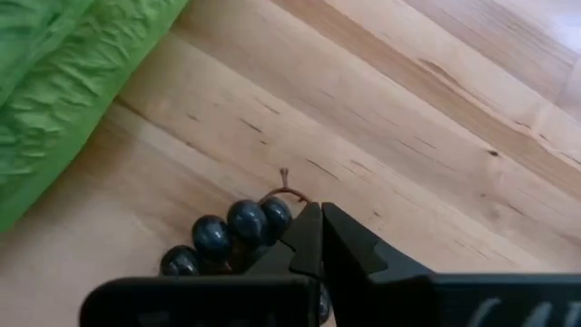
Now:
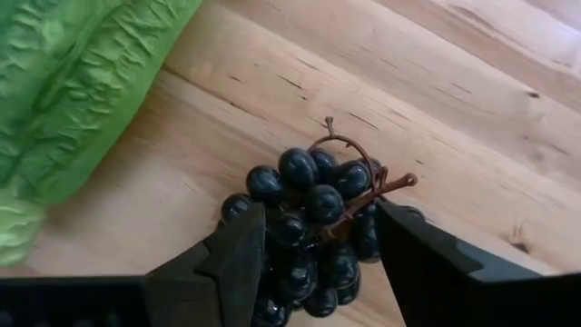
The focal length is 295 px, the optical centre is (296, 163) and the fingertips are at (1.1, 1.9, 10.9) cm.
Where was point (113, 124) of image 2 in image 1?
[48, 166]
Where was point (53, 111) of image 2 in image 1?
out of view
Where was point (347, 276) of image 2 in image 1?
out of view
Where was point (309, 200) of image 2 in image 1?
[253, 258]
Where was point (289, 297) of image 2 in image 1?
out of view
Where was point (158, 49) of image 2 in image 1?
[106, 88]
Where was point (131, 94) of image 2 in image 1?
[71, 134]
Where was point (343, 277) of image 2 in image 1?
out of view
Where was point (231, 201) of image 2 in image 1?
[173, 254]
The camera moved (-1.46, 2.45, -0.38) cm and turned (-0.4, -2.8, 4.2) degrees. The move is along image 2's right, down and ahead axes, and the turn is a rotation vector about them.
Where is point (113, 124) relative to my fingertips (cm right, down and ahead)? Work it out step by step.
Same point in image 1: (48, 166)
Lens distortion: small
Without the rotation = (48, 166) rotated by (0.4, 2.8, -4.2) degrees = (72, 181)
Disparity in y = 181 - 124 = 57 px
Pixels from centre = 181 - 163 = 18 px
Depth = (focal length * move down - pixels from centre * move ahead) / disparity = (295 * 2.45 - 18 * (-0.38)) / 57 = (722.75 - (-6.84)) / 57 = 729.59 / 57 = 12.8 cm
Right of the camera = (x - centre x) * depth / focal length = (113 - 296) * 12.8 / 295 = -7.9 cm
Down from the camera = (y - centre y) * depth / focal length = (124 - 163) * 12.8 / 295 = -1.7 cm
Offset = (right, down, depth) - fingertips = (-7.9, -1.7, 12.8) - (1.1, 1.9, 10.9) = (-9.0, -3.6, 1.9) cm
Between the fingers? no
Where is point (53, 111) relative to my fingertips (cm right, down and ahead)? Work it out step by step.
Same point in image 1: out of view, so can't triangulate
Depth ≈ 11.0 cm
Right of the camera ≈ -9.2 cm
Down from the camera ≈ -2.0 cm
Offset = (right, down, depth) - fingertips = (-9.2, -2.0, 11.0) - (1.1, 1.9, 10.9) = (-10.3, -3.9, 0.1) cm
Between the fingers? no
